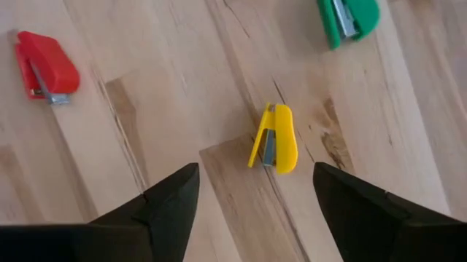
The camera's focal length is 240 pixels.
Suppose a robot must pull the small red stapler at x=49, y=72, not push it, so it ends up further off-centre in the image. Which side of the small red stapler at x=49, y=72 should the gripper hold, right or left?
left
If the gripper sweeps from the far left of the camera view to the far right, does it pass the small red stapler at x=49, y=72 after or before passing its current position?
before
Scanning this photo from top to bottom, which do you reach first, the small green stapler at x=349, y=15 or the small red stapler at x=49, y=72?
the small green stapler
